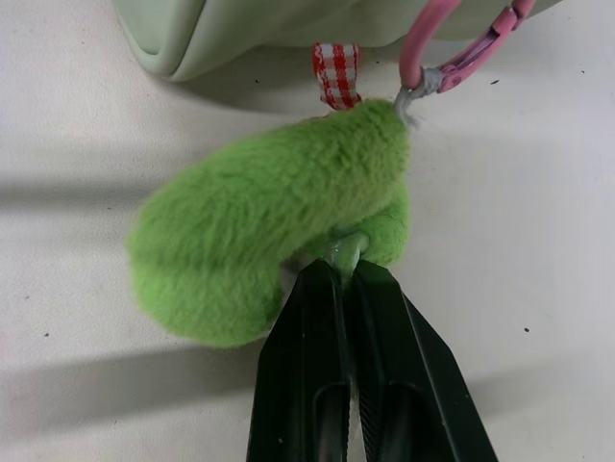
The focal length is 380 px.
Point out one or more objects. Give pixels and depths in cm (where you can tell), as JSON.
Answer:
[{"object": "pink clip", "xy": [453, 48]}, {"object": "lime-green plush keychain", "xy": [259, 246], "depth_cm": 7.2}]

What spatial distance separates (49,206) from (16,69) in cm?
3.4

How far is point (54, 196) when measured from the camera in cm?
8.7

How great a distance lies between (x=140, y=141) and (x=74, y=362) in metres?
0.055

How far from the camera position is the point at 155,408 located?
3.51 inches

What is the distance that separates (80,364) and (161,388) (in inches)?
0.75

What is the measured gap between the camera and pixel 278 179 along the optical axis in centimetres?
6.9

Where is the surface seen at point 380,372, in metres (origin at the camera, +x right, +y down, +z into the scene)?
(0.013, 0.024, 0.063)

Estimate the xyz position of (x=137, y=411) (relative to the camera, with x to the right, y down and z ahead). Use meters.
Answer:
(-0.039, 0.043, 0.088)

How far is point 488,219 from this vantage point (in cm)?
12.9

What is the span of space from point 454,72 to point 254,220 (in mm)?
49

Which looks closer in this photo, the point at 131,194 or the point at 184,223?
the point at 184,223

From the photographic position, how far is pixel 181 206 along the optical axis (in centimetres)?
6.8

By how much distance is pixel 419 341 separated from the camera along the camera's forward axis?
0.223 ft

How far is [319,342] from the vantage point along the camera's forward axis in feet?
0.212

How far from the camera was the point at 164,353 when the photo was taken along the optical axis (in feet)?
0.300
